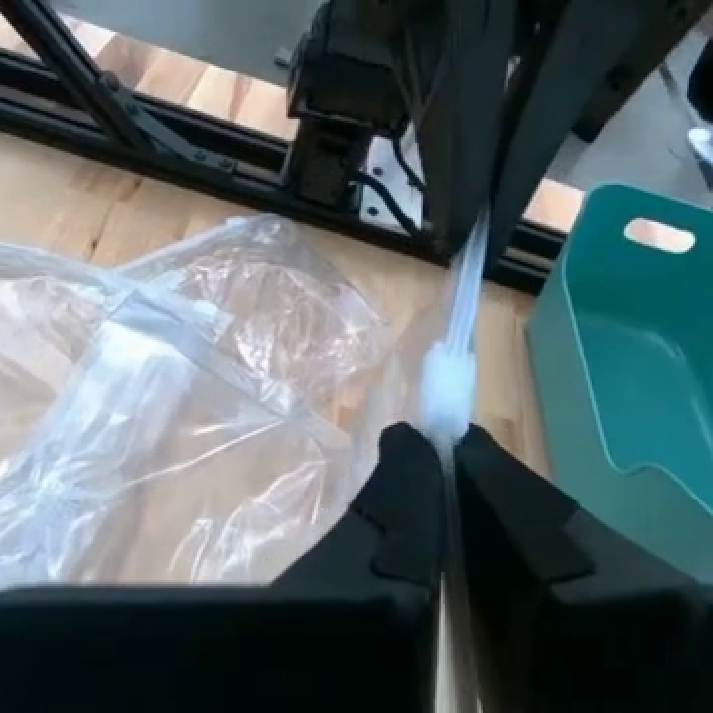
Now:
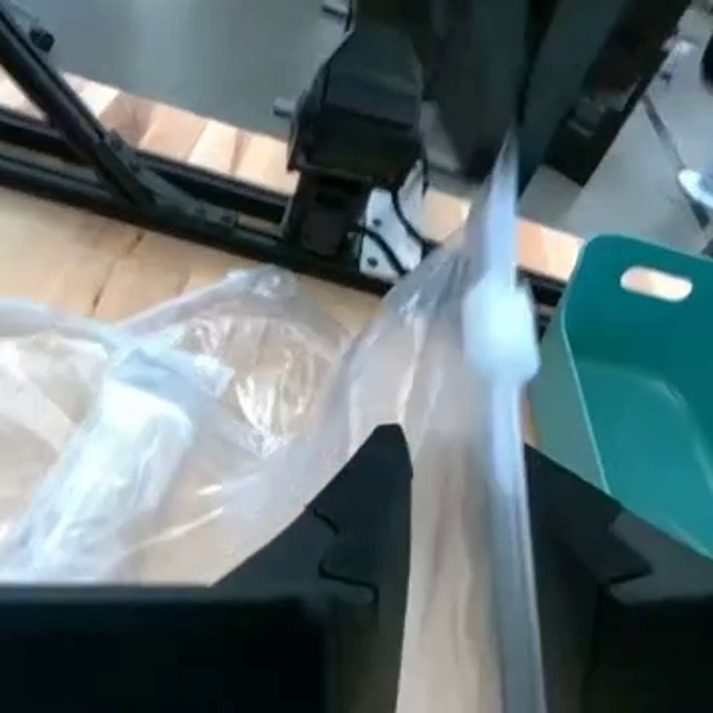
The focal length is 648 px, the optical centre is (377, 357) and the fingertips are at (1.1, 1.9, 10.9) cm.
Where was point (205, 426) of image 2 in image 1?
[204, 368]
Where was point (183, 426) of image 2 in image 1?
[182, 368]
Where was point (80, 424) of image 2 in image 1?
[77, 364]
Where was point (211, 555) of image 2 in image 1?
[210, 491]
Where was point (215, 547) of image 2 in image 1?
[215, 484]
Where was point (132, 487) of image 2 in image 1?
[130, 426]
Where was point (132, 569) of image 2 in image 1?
[132, 501]
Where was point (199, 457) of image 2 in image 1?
[197, 398]
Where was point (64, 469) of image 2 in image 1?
[63, 408]
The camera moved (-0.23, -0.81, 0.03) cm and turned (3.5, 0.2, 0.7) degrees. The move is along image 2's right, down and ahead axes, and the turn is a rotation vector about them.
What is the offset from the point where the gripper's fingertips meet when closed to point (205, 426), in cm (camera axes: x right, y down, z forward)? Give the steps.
Match in image 1: (204, 368)
Lens distortion: small
Without the rotation = (204, 368) rotated by (-3.5, -0.2, -0.7) degrees = (201, 410)
Disparity in y = 410 - 426 = -16 px
Pixels from centre = 410 - 357 = 53 px
Depth = (focal length · move down - pixels from centre · move ahead) / disparity = (648 · (-0.81) - 53 · 0.03) / (-16) = (-524.88 - 1.59) / (-16) = -526.47 / (-16) = 32.9 cm
Right of the camera = (x - centre x) · depth / focal length = (205 - 377) · 32.9 / 648 = -8.7 cm
Down from the camera = (y - centre y) · depth / focal length = (426 - 357) · 32.9 / 648 = 3.5 cm
From the fingertips = (right, down, depth) - fingertips = (-8.7, 3.5, 32.9) - (1.1, 1.9, 10.9) = (-9.8, 1.6, 22.0) cm
Between the fingers? no
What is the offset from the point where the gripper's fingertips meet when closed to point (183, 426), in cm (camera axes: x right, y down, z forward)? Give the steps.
Match in image 1: (182, 368)
Lens distortion: small
Without the rotation = (182, 368) rotated by (-3.5, -0.2, -0.7) degrees = (179, 410)
Disparity in y = 410 - 426 = -16 px
Pixels from centre = 410 - 357 = 53 px
Depth = (focal length · move down - pixels from centre · move ahead) / disparity = (648 · (-0.81) - 53 · 0.03) / (-16) = (-524.88 - 1.59) / (-16) = -526.47 / (-16) = 32.9 cm
Right of the camera = (x - centre x) · depth / focal length = (183 - 377) · 32.9 / 648 = -9.8 cm
Down from the camera = (y - centre y) · depth / focal length = (426 - 357) · 32.9 / 648 = 3.5 cm
From the fingertips = (right, down, depth) - fingertips = (-9.8, 3.5, 32.9) - (1.1, 1.9, 10.9) = (-10.9, 1.6, 22.0) cm
Between the fingers? no
